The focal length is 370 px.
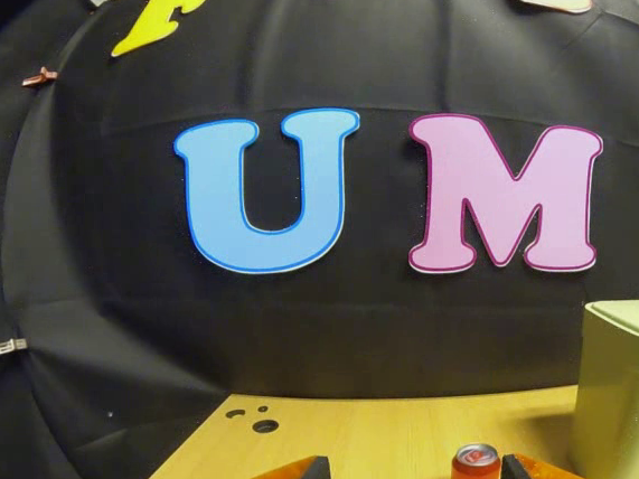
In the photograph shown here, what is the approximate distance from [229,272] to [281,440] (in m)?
0.368

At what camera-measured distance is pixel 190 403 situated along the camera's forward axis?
736mm

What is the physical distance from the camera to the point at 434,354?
62.7cm

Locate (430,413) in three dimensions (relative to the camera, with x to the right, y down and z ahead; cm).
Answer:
(21.0, 39.2, 60.9)

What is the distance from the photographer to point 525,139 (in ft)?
1.793

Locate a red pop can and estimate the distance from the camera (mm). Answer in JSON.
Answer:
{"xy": [475, 478], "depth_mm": 303}

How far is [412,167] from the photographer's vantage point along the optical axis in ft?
1.954

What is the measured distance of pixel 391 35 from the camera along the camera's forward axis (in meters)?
0.586

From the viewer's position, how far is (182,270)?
0.681 meters

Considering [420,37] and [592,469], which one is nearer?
[592,469]

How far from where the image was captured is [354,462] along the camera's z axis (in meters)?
0.474

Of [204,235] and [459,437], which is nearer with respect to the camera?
[459,437]

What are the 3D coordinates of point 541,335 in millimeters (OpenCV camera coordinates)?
(428, 202, 576)

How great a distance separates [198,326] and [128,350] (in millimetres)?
210

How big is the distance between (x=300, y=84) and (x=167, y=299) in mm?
536

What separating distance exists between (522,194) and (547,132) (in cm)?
14.9

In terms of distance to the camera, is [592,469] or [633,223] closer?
[592,469]

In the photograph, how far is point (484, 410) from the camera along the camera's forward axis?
0.583 meters
